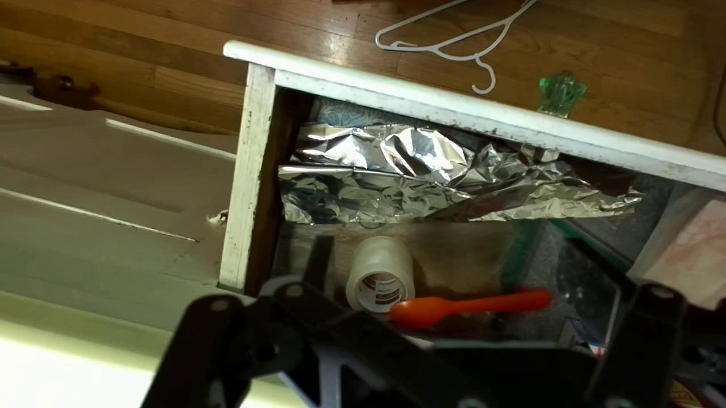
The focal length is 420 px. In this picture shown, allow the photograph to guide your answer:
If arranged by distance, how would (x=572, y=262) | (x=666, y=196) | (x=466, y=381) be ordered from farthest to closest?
(x=666, y=196)
(x=572, y=262)
(x=466, y=381)

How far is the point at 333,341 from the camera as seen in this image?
9.0 centimetres

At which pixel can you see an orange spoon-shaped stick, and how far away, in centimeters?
[482,305], 37.8 centimeters

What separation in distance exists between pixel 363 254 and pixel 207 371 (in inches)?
11.00

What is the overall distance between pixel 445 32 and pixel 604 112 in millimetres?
429

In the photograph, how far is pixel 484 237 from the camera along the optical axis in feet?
1.227

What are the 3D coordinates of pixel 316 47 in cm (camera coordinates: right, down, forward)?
(-12.2, -39.1, 103.0)

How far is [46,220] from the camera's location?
34.0 centimetres

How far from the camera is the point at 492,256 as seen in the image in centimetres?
38.0

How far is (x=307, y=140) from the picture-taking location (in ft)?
1.172

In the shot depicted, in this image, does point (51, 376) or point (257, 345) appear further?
point (51, 376)

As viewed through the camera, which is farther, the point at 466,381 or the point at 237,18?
the point at 237,18

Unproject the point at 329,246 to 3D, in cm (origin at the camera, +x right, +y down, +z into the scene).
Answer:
(-1.3, 1.5, 14.7)

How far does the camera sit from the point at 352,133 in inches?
13.86

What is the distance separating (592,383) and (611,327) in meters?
0.061

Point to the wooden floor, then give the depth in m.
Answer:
[171, 34], 1.049 m

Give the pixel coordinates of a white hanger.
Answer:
(471, 36)

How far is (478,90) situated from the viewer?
1020 millimetres

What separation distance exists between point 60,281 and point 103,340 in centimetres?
8.2

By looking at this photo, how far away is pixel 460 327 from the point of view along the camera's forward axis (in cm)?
38.8

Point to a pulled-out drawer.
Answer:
(248, 170)
